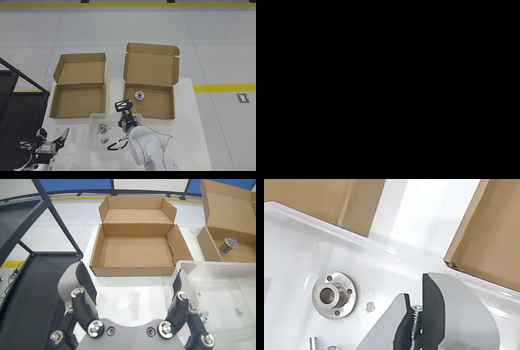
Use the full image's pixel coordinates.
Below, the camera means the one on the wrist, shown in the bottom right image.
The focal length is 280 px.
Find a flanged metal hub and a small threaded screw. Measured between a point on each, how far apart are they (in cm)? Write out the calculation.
Flanged metal hub: pixel (333, 295), depth ≈ 32.8 cm
Small threaded screw: pixel (415, 322), depth ≈ 12.1 cm
Gap in the image plane ≈ 10.7 cm
Depth gap = 32.8 − 12.1 = 20.7 cm
Total distance = √(gap in the image plane² + depth gap²) = √(10.7² + 20.7²) = 23.3 cm
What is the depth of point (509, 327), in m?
0.307
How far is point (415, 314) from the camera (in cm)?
12.1
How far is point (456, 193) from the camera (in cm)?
31.6
